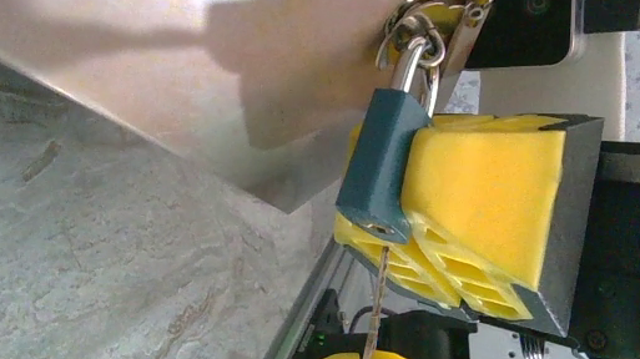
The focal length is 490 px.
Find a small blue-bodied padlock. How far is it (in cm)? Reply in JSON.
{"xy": [369, 191], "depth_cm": 8.9}
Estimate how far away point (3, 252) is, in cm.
17.7
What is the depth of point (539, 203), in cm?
10.1
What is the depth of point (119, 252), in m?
0.236
